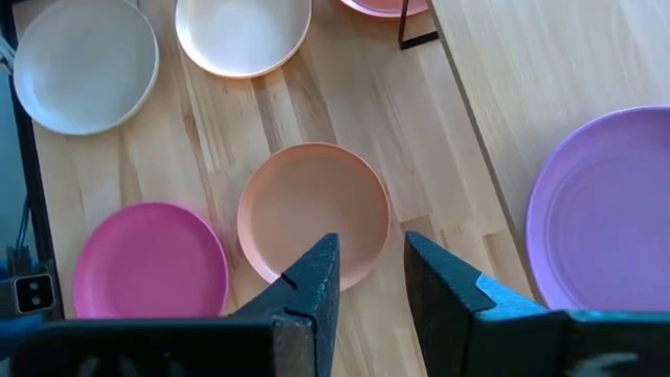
Q: If someone blew on the magenta plate at (152, 268) from the side facing away from the middle of the photo, which way would it drift in the image, right or left?
A: Right.
Q: Is it true that the magenta plate at (152, 268) is anywhere but the left half of the image?
A: No.
Q: Where would you grab the purple plate at (599, 205), its left or right side, to pull it in toward the middle of the image?
A: Left.
Q: For someone facing the lens head-on, which arm, left or right, would have to reach across their body to touch the purple plate at (599, 205)?
A: Right.
